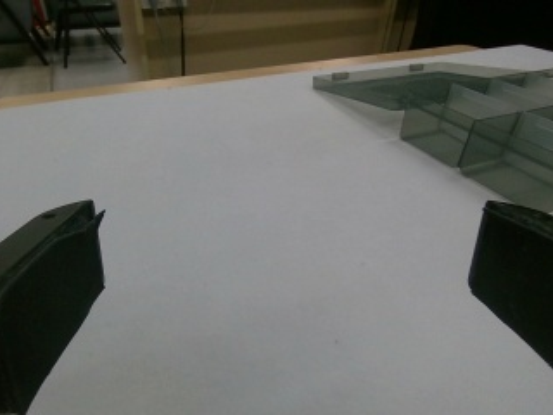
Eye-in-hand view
- What's the distance to the spot at pixel column 201, row 286 from the camera position (centimetres)? Leave out the unit.
= 18.8
- Is it the case that the spot at pixel column 415, row 80 lies farther from the camera than the spot at pixel column 462, row 168?
= yes
- How far back from the lens is the spot at pixel column 514, row 165 (centimetres)? Leave out the unit.
= 25.3
- At what distance from the camera does the spot at pixel column 287, row 284 appear (centimetres)? Leave out the unit.
= 19.2
- Depth estimate for the spot at pixel column 121, row 182, please. Answer in centimetres. Leave out the unit.
= 25.7
- How far into the scene is the spot at pixel column 213, row 35, counting from the camera (centimetres)? Leave out the unit.
= 148.2
- Taking depth into account, what's the distance between the spot at pixel column 287, row 284 and the spot at pixel column 121, row 182 (centimetres)? Leave out the unit.
= 14.3
- Roughly how far is the spot at pixel column 415, row 80 from the spot at pixel column 201, row 286 in the actual scene (centimetres)? Leave out the unit.
= 39.7
